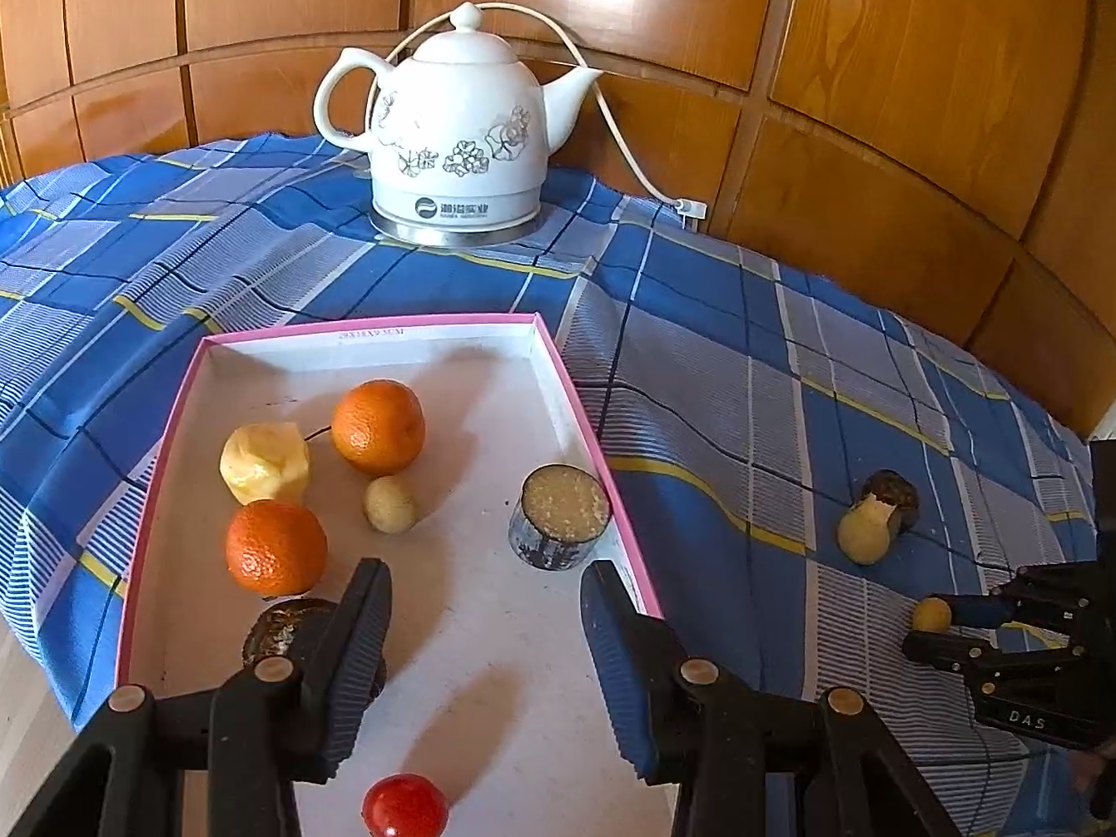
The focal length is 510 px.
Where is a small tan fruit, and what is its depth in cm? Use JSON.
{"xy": [390, 504], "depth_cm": 19.4}
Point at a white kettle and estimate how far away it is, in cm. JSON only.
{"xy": [451, 132], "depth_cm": 32.0}
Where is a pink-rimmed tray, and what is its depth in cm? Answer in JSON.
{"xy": [565, 394], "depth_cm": 23.5}
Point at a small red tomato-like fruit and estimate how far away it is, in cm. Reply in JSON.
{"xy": [405, 812], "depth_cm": 11.8}
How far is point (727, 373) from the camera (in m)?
0.308
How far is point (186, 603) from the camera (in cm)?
17.3
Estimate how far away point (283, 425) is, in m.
0.216
